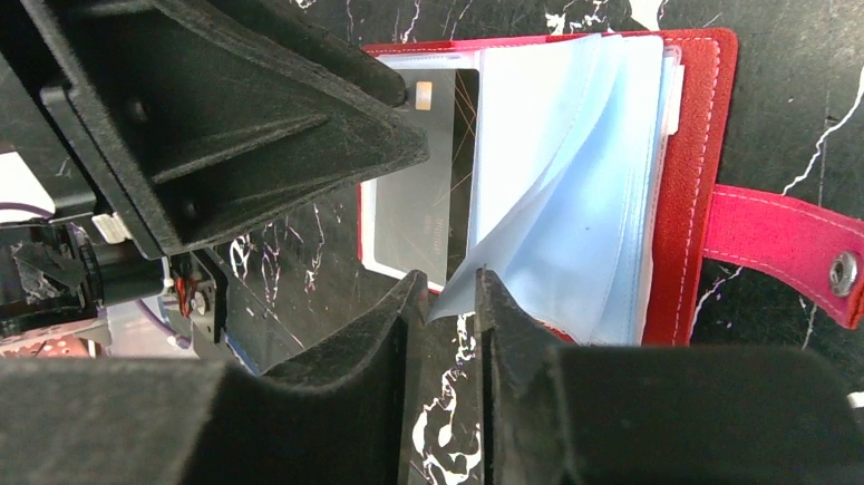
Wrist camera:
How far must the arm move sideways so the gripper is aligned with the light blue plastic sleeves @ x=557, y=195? My estimate is 3.5 cm right.
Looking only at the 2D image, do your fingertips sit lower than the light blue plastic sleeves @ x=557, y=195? Yes.
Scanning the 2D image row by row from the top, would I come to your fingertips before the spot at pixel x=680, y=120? No.
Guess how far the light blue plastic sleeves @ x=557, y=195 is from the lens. Maybe 15.6 cm.
